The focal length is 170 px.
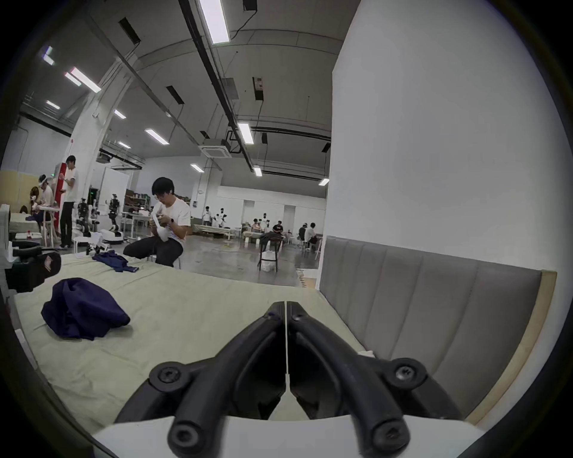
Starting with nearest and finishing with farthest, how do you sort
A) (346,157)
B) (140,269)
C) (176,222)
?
1. (140,269)
2. (346,157)
3. (176,222)

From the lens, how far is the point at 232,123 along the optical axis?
13.194 ft

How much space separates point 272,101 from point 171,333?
6.498 meters

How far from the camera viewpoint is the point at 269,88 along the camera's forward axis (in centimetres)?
421.4

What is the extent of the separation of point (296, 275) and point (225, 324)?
9.214ft

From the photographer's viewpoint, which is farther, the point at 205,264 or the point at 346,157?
the point at 205,264

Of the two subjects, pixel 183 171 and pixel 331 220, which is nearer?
pixel 331 220

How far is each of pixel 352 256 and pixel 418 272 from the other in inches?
14.87

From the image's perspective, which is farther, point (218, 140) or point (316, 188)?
point (316, 188)

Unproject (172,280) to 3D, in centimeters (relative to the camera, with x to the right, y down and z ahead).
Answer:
(-67.9, 30.1, 83.8)

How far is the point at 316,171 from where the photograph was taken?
28.547ft

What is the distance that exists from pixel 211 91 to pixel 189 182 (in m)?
4.709

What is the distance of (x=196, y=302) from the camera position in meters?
0.666

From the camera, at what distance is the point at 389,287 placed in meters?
0.435

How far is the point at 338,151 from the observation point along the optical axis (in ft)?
4.444

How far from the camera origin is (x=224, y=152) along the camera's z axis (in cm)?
536.3

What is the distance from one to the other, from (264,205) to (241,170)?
2.114 metres

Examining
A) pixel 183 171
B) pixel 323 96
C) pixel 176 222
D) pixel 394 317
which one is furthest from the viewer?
pixel 183 171

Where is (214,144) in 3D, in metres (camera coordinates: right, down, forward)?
(-2.433, -2.887, 4.945)

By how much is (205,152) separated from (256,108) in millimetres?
2476

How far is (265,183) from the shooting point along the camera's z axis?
25.919 ft

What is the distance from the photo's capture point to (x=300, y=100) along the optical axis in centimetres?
467.3

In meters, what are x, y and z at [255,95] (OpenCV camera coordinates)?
(-1.062, -4.600, 4.602)
